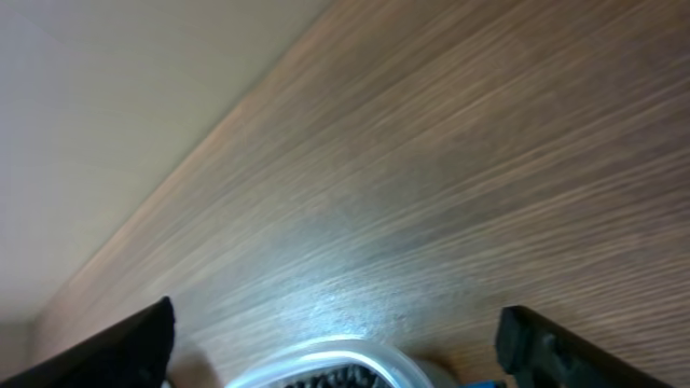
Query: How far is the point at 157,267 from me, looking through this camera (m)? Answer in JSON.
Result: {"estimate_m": 0.473}
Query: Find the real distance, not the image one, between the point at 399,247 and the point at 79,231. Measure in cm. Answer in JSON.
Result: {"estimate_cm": 59.7}
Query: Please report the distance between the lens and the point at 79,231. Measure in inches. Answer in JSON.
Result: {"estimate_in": 23.1}
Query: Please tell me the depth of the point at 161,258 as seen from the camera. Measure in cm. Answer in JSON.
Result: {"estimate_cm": 47.2}
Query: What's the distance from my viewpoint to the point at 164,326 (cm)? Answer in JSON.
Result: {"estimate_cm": 8.9}
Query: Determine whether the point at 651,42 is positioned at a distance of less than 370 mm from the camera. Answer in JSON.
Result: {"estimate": true}
